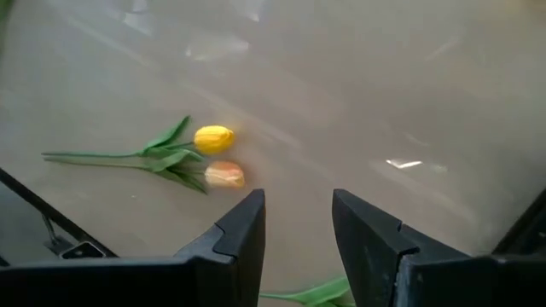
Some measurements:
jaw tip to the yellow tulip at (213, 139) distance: 0.220 m
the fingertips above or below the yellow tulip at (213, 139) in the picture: below
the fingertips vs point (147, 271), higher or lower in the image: higher
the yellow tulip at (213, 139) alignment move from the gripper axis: 0.084 m left; 0.038 m down
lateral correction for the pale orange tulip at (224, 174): left
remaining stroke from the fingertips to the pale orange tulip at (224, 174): 0.194 m
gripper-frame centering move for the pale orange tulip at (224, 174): 0.073 m left; 0.079 m down
